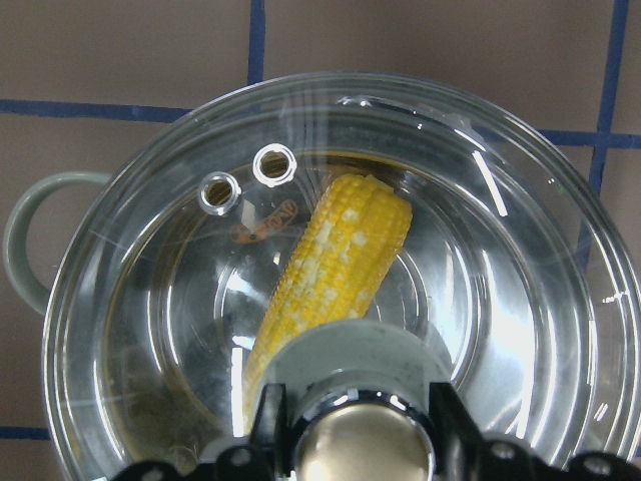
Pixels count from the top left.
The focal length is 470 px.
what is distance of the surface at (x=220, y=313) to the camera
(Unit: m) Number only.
0.29
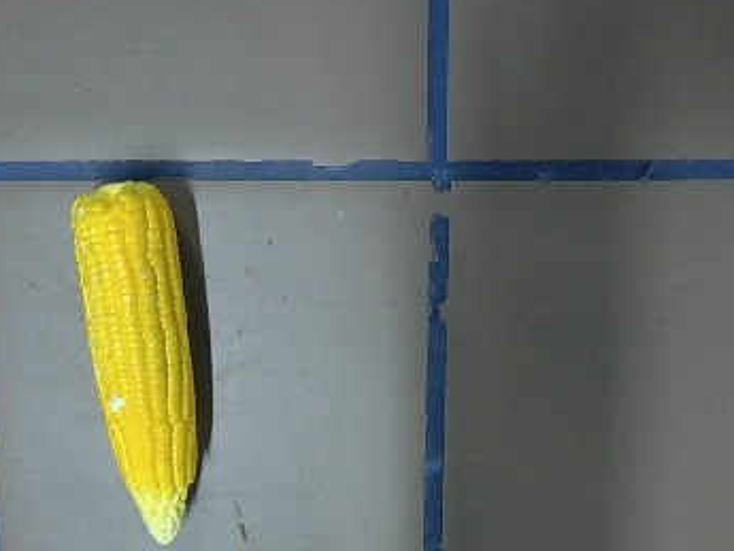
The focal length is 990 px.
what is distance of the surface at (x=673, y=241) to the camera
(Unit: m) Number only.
0.50
